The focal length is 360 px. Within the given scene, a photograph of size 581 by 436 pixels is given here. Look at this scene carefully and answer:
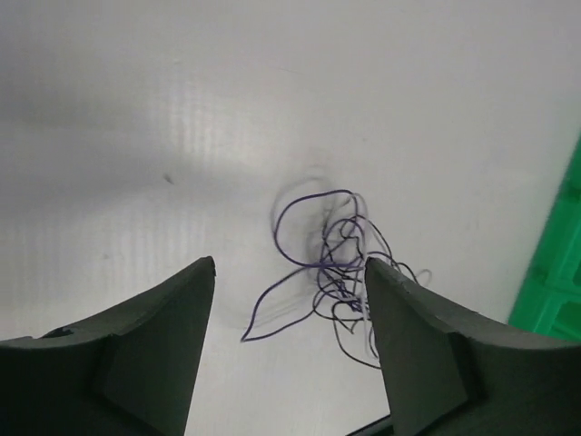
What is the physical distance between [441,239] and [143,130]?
0.281 meters

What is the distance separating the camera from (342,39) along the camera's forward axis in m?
0.209

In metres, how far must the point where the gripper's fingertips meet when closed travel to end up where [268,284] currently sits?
0.098

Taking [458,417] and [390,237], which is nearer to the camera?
[458,417]

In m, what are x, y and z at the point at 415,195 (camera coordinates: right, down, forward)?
(0.102, -0.023, 0.296)

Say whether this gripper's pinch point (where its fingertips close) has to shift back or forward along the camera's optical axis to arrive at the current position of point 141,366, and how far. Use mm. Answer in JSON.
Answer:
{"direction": "back", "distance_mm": 72}

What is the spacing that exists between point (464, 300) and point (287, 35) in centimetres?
35.6

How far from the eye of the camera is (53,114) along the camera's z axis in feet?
0.485

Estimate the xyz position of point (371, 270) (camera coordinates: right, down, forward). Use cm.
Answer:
(3.0, 1.8, 13.7)

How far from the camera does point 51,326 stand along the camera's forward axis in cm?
17.7

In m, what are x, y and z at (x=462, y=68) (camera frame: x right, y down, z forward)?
(0.131, -0.120, 0.273)

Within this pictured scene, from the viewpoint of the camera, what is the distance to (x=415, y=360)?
89mm

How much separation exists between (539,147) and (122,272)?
423 millimetres

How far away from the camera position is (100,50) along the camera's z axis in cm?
14.9

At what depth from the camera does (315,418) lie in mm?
331

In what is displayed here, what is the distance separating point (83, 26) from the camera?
0.470ft

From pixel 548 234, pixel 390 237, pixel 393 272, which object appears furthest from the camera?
pixel 548 234

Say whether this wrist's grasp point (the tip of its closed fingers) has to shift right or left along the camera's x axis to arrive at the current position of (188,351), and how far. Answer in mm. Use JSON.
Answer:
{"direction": "left", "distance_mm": 31}

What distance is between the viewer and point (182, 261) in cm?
20.2

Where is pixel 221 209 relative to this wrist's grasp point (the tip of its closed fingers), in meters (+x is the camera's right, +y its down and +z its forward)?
(-0.040, -0.025, 0.055)

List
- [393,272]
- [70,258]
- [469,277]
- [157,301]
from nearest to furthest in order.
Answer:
[157,301] → [393,272] → [70,258] → [469,277]

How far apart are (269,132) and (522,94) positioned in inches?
10.60

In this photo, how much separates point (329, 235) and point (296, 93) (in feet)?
0.336

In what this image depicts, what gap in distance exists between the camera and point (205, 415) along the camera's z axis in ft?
0.834

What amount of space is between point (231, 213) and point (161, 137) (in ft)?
0.190

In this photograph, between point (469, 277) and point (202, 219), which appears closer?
point (202, 219)

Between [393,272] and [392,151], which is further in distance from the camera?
[392,151]
